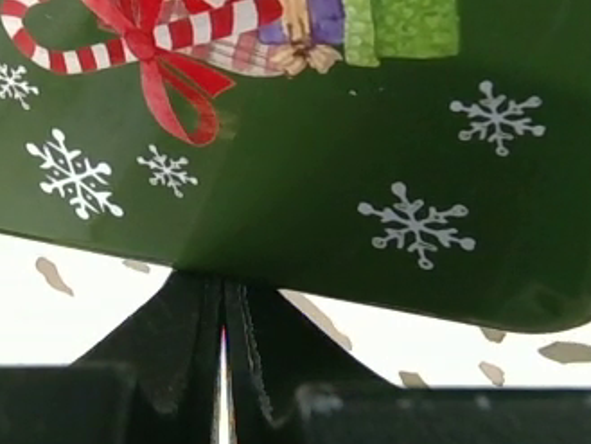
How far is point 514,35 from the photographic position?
0.068 metres

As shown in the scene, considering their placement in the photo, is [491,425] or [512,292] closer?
[491,425]

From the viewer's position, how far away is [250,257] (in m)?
0.105

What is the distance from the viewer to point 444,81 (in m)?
0.074

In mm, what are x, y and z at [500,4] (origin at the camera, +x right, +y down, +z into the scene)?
(19, -20, 67)

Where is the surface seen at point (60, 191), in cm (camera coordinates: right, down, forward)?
(-3.7, -0.5, 10.8)

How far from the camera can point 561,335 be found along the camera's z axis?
0.595ft

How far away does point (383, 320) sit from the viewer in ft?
0.658

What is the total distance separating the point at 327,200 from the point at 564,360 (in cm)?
12.0

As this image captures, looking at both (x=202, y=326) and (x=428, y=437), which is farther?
(x=202, y=326)

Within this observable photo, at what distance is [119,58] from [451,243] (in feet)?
0.155

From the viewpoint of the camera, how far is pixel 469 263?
0.092 metres

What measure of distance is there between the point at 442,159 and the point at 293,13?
0.078 feet

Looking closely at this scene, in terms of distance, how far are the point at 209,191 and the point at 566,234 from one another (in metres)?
0.045

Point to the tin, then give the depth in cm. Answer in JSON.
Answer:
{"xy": [360, 119], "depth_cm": 8.1}

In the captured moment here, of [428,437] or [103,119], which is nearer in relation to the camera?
[428,437]

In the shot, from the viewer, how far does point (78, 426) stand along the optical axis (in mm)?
32

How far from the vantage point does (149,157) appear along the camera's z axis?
0.315 feet
